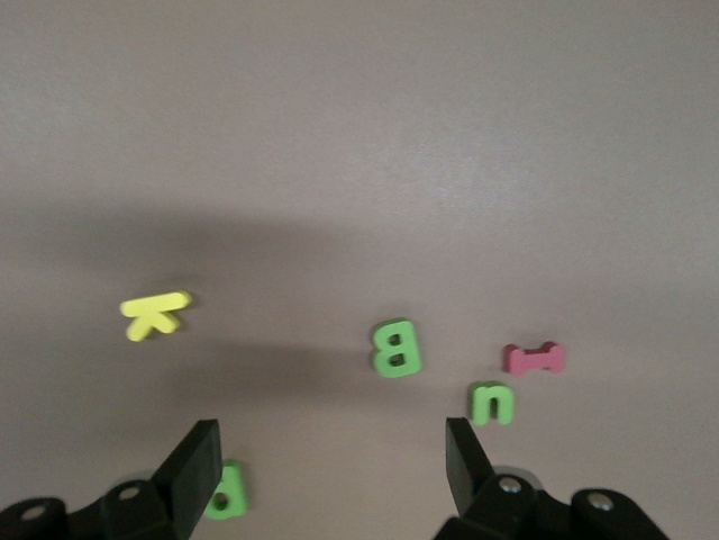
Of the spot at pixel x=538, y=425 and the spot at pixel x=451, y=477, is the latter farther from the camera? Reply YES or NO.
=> NO.
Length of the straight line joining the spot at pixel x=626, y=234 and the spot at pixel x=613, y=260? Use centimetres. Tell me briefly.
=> Around 1.6 cm.
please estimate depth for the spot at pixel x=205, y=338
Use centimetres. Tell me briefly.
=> 23.7 cm.
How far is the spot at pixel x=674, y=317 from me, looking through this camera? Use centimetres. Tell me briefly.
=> The depth is 25.6 cm.
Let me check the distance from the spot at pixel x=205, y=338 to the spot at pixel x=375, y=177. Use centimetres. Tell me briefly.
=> They're about 12.7 cm apart.
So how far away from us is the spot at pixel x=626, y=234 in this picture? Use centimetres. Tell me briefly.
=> Estimated at 24.6 cm.
